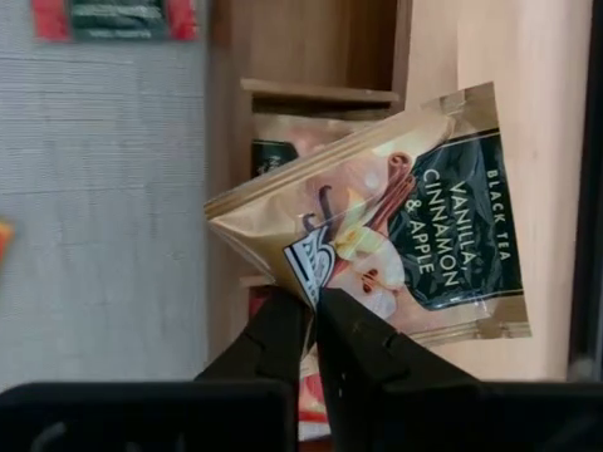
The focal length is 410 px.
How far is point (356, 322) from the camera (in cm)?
8.0
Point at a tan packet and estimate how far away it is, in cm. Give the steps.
Location: (377, 220)
Edges: (240, 251), (511, 209)
Size in the image = sqrt((511 - 240)**2 + (251 - 209)**2) = 274 px
Actual size ~ 7.3 cm
Distance from the camera = focal length * actual size / size in the image = 410 * 7.3 / 274 = 10.9 cm
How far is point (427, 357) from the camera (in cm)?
6.6
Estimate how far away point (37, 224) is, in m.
0.19
